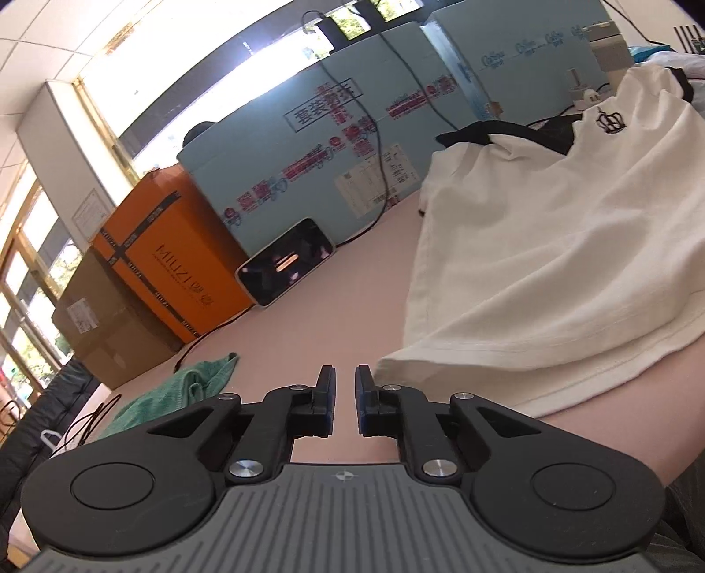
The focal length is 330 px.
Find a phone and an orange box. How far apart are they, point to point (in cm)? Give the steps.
Phone: pixel (292, 255), depth ≈ 49.7 cm
Orange box: pixel (167, 243), depth ≈ 49.2 cm
Offset in the image plane ≈ 21.7 cm
Depth offset = 49.7 - 49.2 = 0.5 cm
Distance = √(offset in the image plane² + depth offset²) = √(21.7² + 0.5²) = 21.7 cm
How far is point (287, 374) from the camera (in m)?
0.29
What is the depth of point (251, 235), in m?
0.50
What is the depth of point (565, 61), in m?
0.42
